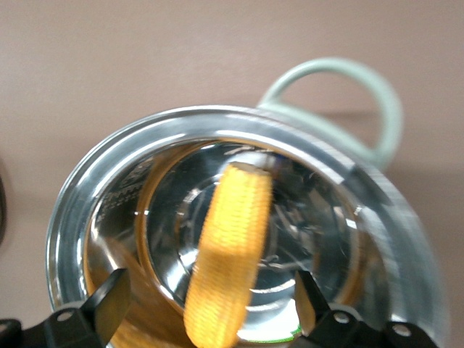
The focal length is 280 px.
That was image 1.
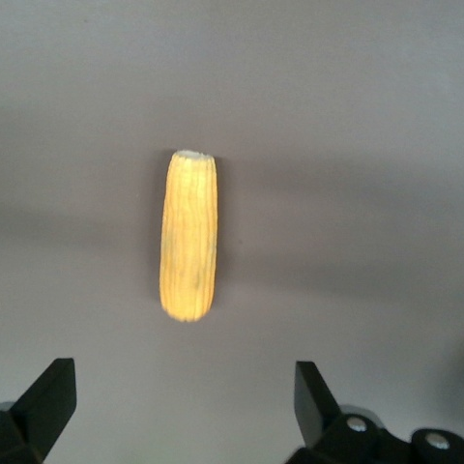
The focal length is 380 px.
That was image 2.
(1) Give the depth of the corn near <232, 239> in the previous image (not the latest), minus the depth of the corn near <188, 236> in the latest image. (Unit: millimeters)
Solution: -134 mm.
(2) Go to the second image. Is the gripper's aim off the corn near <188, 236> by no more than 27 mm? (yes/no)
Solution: No.
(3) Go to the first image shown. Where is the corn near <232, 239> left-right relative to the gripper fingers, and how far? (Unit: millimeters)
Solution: Right 10 mm.
